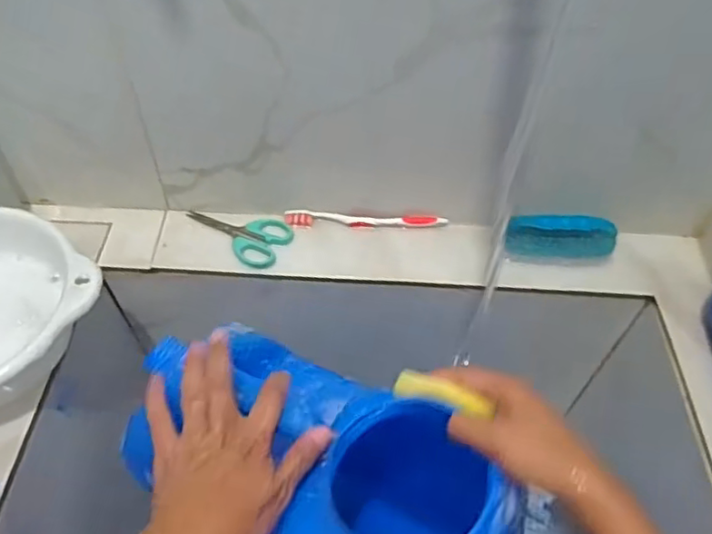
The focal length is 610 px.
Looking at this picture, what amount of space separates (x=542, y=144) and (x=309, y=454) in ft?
1.182

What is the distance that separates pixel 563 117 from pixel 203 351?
15.24 inches

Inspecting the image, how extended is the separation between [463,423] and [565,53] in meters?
0.332

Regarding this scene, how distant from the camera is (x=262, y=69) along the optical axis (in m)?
0.543

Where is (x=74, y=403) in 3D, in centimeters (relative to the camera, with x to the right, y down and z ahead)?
(-27.1, 13.1, 58.4)

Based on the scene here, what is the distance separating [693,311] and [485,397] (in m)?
0.323

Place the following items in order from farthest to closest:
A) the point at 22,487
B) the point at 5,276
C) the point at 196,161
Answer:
the point at 196,161 → the point at 5,276 → the point at 22,487

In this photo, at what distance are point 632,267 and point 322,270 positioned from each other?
32.7cm

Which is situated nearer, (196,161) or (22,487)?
(22,487)

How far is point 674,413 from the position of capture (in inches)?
23.36

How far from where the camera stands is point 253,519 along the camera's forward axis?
380 mm

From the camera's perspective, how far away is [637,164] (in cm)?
60.8

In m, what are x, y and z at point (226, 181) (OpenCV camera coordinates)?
(-0.140, -0.093, 0.657)

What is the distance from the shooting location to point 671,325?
60.6 cm

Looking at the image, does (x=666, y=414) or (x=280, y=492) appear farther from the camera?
(x=666, y=414)

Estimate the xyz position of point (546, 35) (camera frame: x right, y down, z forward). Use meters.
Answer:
(0.158, -0.192, 0.503)

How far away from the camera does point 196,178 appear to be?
2.148 feet

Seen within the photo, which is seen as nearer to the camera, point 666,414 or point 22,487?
point 22,487

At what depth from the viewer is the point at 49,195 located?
0.676 meters

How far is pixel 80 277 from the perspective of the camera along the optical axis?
52.3 cm

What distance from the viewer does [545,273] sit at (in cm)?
64.0

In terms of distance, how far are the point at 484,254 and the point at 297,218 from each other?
206mm

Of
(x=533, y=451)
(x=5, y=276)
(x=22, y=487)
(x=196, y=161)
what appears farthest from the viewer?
(x=196, y=161)
